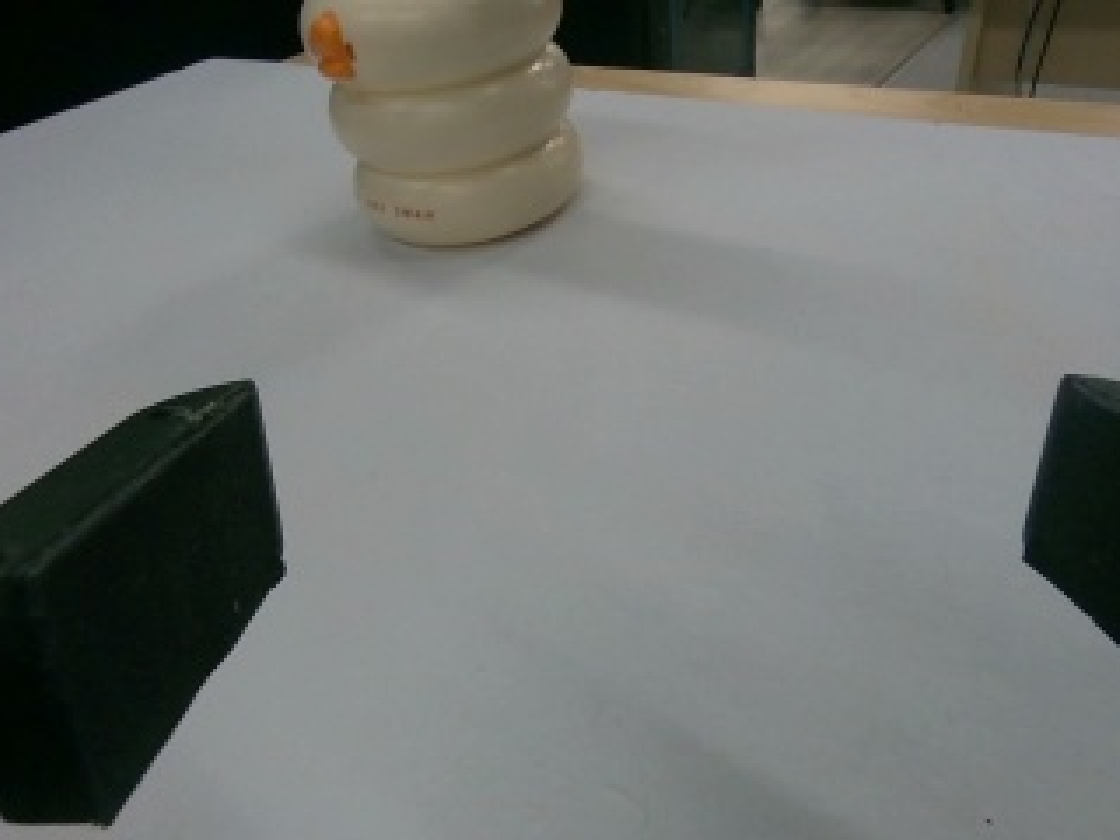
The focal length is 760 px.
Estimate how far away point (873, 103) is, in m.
0.451
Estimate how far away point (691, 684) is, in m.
0.160
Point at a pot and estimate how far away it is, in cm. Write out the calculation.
Pixel: (449, 110)
Opposite edges: (330, 122), (568, 122)
Span in the image = 568 - 330 = 238 px
Real span ≈ 9.6 cm
Distance from the camera = focal length * real span / span in the image = 760 * 9.6 / 238 = 30.7 cm
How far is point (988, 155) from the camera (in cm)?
33.2
